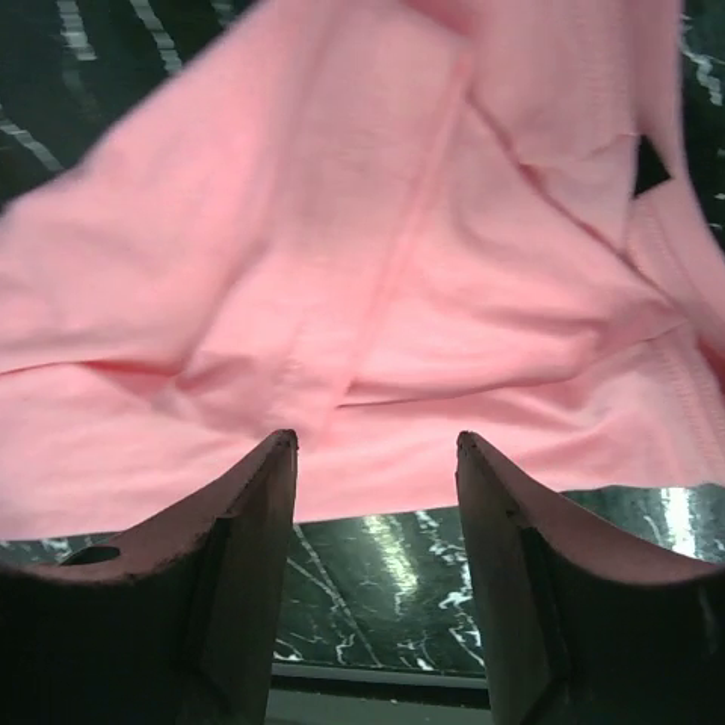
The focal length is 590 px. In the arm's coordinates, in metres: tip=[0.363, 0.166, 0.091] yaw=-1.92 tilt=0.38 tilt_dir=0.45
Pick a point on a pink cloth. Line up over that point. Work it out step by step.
Pink cloth: pixel (366, 234)
Where the gripper would land: (435, 305)
Offset right in the image ≈ -0.022 m
Offset up in the image ≈ 0.026 m
Image right, in the arm's axes = (cos(yaw), sin(yaw)) = (cos(-1.92), sin(-1.92)) = (-0.342, -0.940)
Image up, in the arm's axes = (-sin(yaw), cos(yaw)) = (0.940, -0.342)
Move = offset right · image right + offset up · image up = -0.022 · (-0.342, -0.940) + 0.026 · (0.940, -0.342) = (0.032, 0.012) m
Target = tip + move = (0.363, 0.166) + (0.032, 0.012) = (0.395, 0.178) m
Distance to move = √(0.032² + 0.012²) = 0.034 m
Lined up before moving (within 0.02 m)? 0.034 ≥ 0.02, so no
